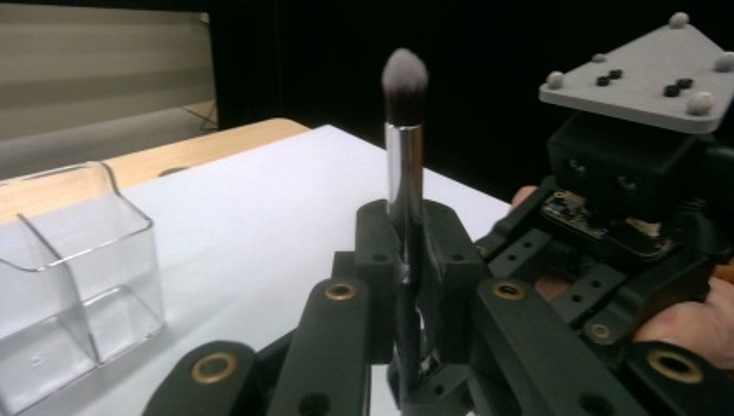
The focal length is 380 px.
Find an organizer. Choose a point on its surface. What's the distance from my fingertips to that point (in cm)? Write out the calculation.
Where the fingertips would meet: pixel (399, 233), depth ~ 11.4 cm
Organizer: pixel (80, 286), depth ~ 18.8 cm
Ahead = object depth - fingertip depth = 18.8 - 11.4 = 7.4 cm
Right of the fingertips ~ -15.5 cm
Down from the fingertips ~ 3.2 cm
Straight-line distance = sqrt(ahead**2 + right**2 + down**2) = sqrt(7.4**2 + (-15.5)**2 + 3.2**2) = 17.5 cm
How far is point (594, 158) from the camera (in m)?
0.133
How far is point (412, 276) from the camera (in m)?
0.091
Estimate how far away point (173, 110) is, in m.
2.029
